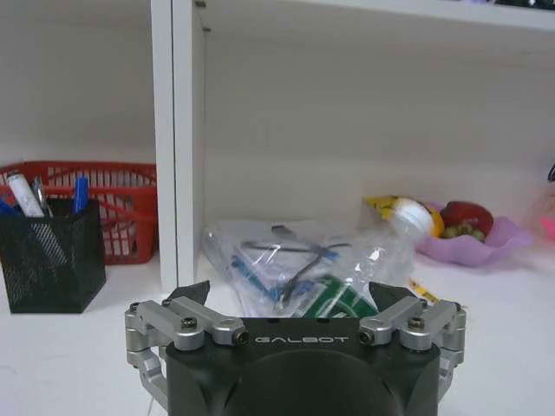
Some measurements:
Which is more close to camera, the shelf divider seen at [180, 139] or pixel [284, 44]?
The shelf divider seen at [180, 139].

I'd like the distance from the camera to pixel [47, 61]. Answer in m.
0.517 m.

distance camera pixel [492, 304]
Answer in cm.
43.0 cm.

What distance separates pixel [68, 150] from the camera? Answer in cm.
55.8 cm.

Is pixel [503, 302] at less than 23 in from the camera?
Yep.

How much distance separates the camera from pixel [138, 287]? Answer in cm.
41.7 cm.

